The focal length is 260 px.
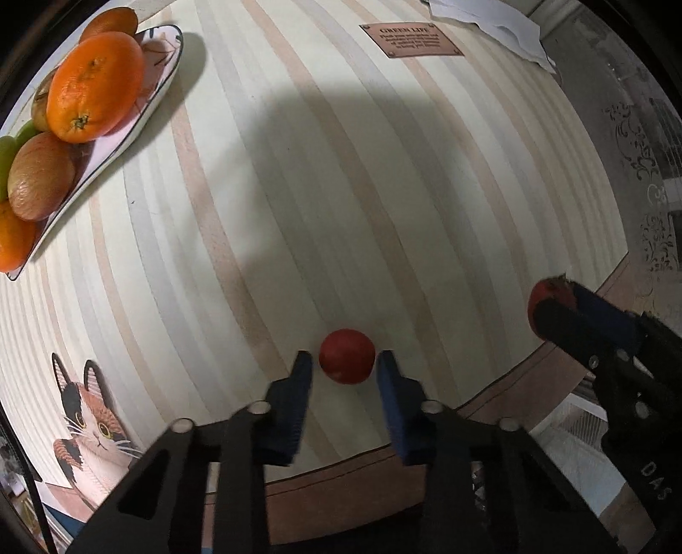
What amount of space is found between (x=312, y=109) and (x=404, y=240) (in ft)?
0.303

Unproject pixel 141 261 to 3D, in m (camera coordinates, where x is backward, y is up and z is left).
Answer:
(-0.119, 0.017, 0.118)

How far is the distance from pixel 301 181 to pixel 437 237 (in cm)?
7.7

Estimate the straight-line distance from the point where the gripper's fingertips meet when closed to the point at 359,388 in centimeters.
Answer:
2.0

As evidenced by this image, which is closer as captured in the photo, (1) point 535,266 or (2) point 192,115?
(2) point 192,115

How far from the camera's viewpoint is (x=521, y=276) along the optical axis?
0.139 m

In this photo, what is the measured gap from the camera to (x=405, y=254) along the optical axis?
0.132 m

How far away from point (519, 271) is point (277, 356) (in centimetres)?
15.4

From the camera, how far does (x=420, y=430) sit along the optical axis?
2.80 inches

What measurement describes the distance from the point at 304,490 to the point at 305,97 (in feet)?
0.805

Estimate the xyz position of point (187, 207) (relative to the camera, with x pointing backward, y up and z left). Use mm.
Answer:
(-121, 45, 85)

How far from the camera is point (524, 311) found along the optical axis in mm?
141

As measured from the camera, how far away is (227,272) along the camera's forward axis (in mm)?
125

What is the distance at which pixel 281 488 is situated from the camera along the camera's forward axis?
0.435 feet

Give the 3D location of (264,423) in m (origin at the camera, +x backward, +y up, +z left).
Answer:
(-0.072, -0.042, 0.024)

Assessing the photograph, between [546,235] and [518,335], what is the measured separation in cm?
7.4

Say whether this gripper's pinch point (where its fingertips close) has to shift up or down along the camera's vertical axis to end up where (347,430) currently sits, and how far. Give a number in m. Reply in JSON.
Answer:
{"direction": "down", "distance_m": 0.046}

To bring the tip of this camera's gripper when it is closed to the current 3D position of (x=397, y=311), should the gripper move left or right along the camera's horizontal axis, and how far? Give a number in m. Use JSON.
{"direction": "right", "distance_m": 0.028}

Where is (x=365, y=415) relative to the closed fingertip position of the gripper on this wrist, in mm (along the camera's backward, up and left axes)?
(-4, -36, -13)

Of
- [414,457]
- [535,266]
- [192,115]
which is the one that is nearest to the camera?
[414,457]

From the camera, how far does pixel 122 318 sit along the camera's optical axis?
0.120 metres

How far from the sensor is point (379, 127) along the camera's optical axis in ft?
0.418

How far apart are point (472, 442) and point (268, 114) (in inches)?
7.00

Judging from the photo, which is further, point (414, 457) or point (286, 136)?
point (286, 136)

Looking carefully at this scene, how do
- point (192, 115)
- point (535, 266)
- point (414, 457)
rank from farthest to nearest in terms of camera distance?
point (535, 266) > point (192, 115) > point (414, 457)

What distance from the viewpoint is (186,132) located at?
11.7cm
